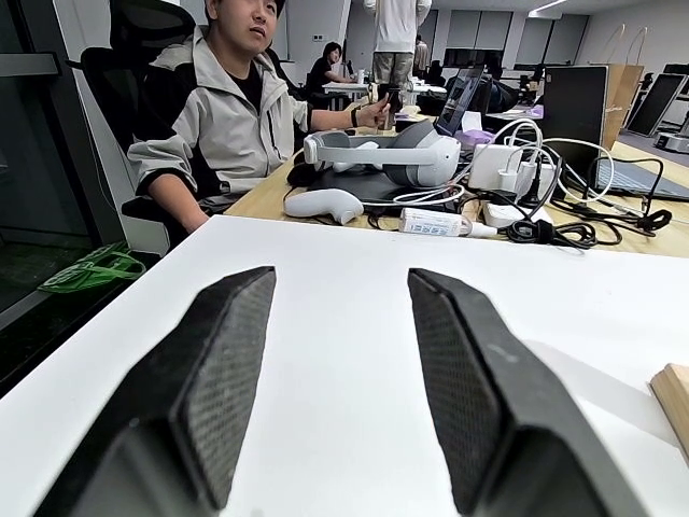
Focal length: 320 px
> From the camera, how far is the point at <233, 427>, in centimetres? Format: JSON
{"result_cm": 6.6}
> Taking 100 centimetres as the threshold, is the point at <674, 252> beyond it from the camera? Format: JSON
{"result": false}
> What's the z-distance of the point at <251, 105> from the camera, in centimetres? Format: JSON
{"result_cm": 91.8}
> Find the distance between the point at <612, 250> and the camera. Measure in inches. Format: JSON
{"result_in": 18.7}
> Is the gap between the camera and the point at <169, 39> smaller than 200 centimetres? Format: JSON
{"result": true}
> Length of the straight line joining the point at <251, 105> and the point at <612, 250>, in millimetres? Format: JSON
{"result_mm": 896}
